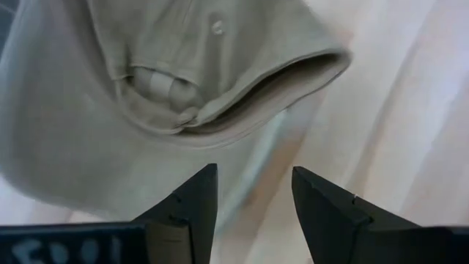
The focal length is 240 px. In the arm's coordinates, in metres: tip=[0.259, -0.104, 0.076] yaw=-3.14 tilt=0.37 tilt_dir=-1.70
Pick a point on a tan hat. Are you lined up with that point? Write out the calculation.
Tan hat: pixel (183, 87)
Where the gripper would land: (245, 160)
Offset right in the image ≈ -0.045 m
Offset up in the image ≈ 0.053 m
Image right, in the arm's axes = (cos(yaw), sin(yaw)) = (cos(-3.14), sin(-3.14)) = (-1.000, -0.002)
Image up, in the arm's axes = (-sin(yaw), cos(yaw)) = (0.002, -1.000)
Move = offset right × image right + offset up × image up = -0.045 × (-1.000, -0.002) + 0.053 × (0.002, -1.000) = (0.045, -0.053) m
Target = tip + move = (0.259, -0.104) + (0.045, -0.053) = (0.304, -0.157) m
Distance to move = √(0.045² + (-0.053)²) = 0.070 m
Lined up (within 0.02 m)? 0.070 ≥ 0.02, so no
